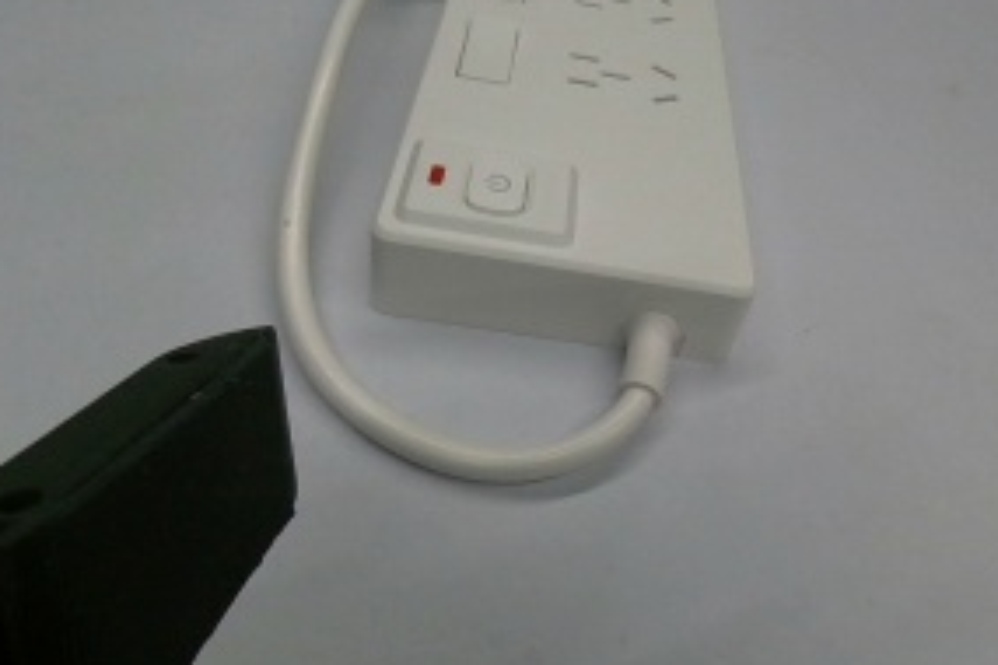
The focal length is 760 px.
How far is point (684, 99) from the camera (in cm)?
21.2
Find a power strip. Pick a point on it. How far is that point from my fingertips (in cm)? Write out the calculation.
Where the fingertips would meet: pixel (675, 390), depth ≈ 11.2 cm
Power strip: pixel (562, 222), depth ≈ 16.7 cm
Forward = object depth - fingertip depth = 16.7 - 11.2 = 5.5 cm
Right of the fingertips ≈ -2.0 cm
Down from the fingertips ≈ -3.4 cm
Total distance = √(forward² + right² + down²) = √(5.5² + (-2.0)² + (-3.4)²) = 6.8 cm
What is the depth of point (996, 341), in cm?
21.3
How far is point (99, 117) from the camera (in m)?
0.196
